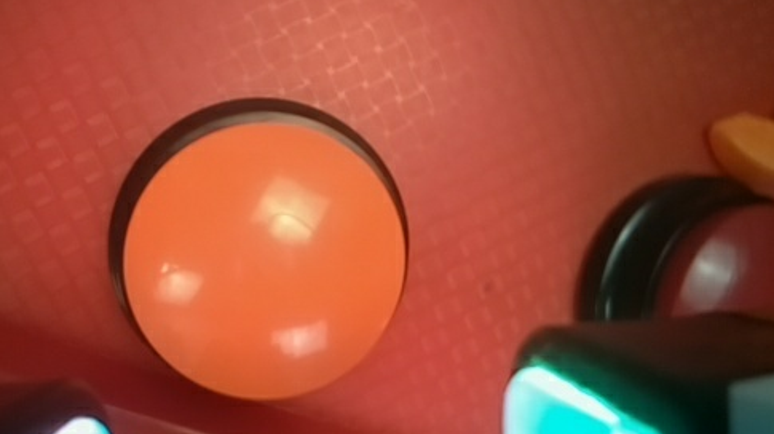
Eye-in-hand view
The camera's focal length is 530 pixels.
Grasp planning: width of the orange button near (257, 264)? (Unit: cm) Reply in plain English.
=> A grasp on the orange button near (257, 264) requires a jaw opening of about 8 cm.
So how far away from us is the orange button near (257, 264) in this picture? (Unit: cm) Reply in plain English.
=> The orange button near (257, 264) sits 13 cm from the camera.
